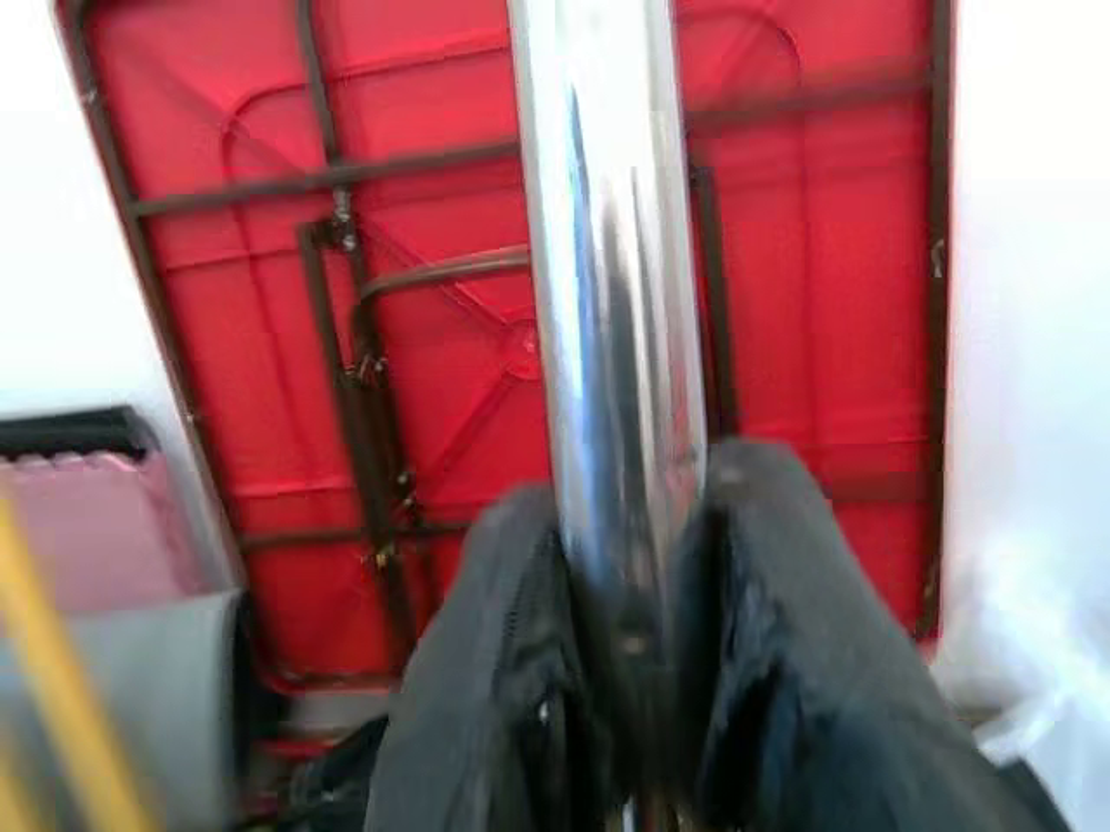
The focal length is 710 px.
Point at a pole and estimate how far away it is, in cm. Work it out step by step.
Pixel: (602, 151)
Edges: (546, 397), (702, 383)
Size in the image = √((702 − 546)² + (397 − 383)²) = 157 px
True size ≈ 1.6 cm
Distance from the camera = focal length × true size ÷ size in the image = 710 × 1.6 ÷ 157 = 7.2 cm
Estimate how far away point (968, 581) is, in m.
0.841
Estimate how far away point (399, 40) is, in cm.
72.9
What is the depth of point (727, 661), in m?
0.067
